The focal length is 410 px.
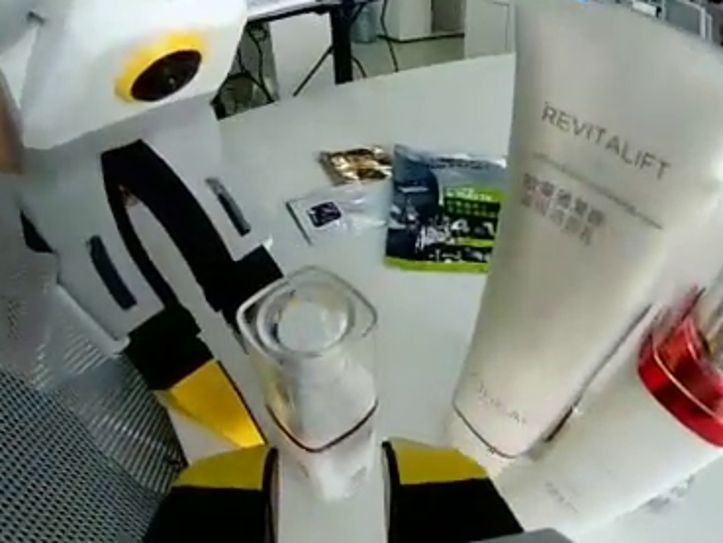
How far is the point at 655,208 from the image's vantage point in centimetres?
7.0

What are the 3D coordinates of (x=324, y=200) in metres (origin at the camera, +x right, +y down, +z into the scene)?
(-0.030, -0.057, 0.329)

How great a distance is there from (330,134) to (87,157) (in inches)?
13.15

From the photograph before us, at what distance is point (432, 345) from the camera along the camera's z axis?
23.1cm

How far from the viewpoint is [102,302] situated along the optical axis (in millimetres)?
110

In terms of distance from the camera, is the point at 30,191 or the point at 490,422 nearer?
the point at 30,191

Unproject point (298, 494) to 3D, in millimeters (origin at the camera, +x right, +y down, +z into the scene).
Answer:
(-28, 104, 170)

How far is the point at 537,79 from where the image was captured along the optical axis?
3.17 inches

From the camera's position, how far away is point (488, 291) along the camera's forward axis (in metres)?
0.12

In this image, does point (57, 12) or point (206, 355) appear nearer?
point (57, 12)

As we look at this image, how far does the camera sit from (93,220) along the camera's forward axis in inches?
4.41

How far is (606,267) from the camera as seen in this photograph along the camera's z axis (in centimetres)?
8.4

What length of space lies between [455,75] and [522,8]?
55.3 centimetres

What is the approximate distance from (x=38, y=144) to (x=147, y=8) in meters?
0.05

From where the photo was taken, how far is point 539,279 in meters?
0.10

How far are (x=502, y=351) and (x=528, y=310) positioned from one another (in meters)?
0.02

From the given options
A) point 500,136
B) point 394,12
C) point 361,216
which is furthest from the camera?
point 394,12
